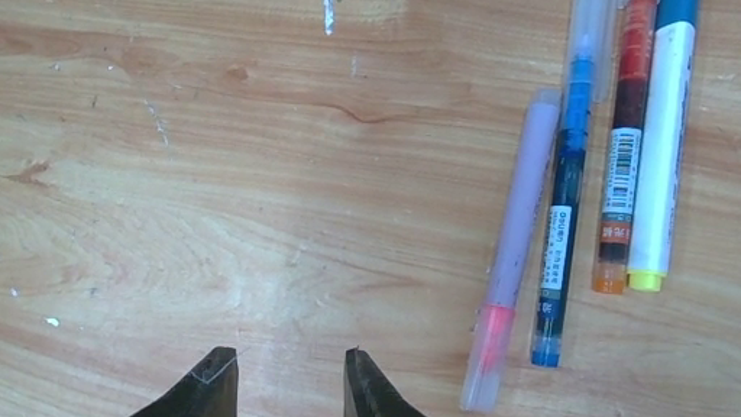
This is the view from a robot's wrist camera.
1. Camera view: the purple pen near (494, 330) left or right of the gripper?
right
2. is the blue pen near (588, 83) on the gripper's right side
yes
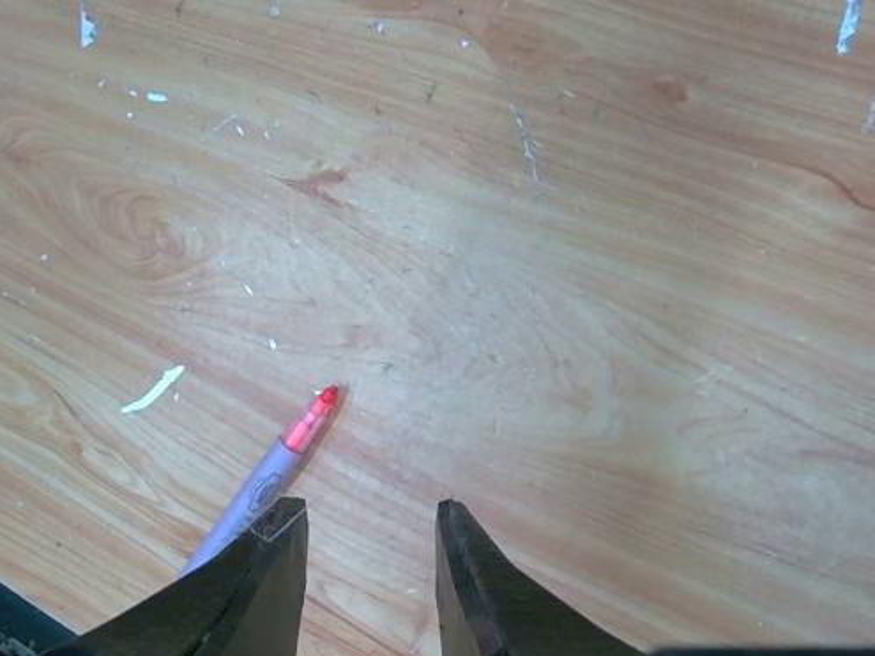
3. Camera view: the pen near (280, 460) left or right of the gripper?
left
